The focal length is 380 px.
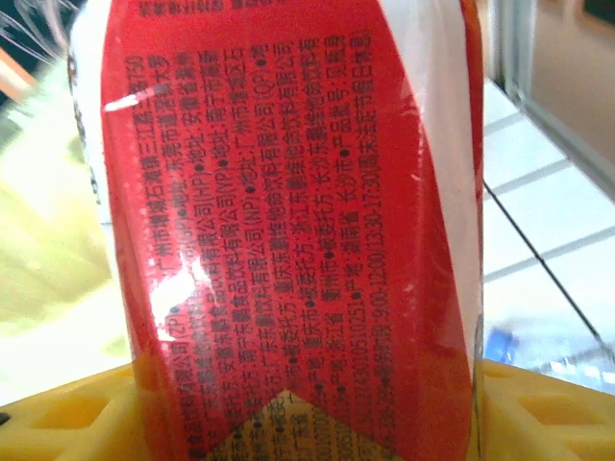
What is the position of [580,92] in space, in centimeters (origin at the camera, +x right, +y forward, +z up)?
(33.1, 45.4, 17.2)

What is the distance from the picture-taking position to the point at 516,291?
38.2 centimetres

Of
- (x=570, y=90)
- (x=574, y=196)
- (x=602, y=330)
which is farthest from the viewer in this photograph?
(x=570, y=90)

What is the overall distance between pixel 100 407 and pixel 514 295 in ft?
1.309

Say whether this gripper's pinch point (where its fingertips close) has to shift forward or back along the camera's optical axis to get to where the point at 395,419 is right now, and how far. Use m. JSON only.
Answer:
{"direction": "back", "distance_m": 0.035}

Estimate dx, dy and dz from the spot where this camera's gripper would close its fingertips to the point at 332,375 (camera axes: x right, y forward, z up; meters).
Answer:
(0.002, -0.036, 0.013)

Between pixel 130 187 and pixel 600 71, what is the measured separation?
0.533 meters

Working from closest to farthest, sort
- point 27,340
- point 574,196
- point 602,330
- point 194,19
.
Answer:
point 194,19, point 27,340, point 602,330, point 574,196

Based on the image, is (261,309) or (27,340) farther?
(27,340)

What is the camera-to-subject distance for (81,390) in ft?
0.234

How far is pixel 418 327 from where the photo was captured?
0.057 meters

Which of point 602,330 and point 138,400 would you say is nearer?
point 138,400

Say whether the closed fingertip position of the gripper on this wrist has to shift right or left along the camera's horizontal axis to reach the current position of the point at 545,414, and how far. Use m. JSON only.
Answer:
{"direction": "right", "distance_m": 0.042}

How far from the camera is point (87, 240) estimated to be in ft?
1.159

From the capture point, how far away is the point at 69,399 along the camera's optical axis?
6.9 cm

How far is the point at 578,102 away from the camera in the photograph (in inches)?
18.29

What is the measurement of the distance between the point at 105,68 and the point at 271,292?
38mm

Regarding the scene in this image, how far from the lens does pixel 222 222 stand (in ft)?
0.178

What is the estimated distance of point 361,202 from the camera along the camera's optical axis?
0.175ft

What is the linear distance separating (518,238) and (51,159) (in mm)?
467

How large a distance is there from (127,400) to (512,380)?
0.238 feet

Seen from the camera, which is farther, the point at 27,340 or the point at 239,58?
the point at 27,340

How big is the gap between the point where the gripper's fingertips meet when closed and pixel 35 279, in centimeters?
30.4

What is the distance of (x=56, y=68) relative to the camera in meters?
0.316

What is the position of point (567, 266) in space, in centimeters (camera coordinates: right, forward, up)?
(26.0, 37.6, -3.2)

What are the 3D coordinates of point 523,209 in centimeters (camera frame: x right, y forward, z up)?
(24.5, 42.8, 2.8)

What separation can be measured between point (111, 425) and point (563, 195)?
48.4cm
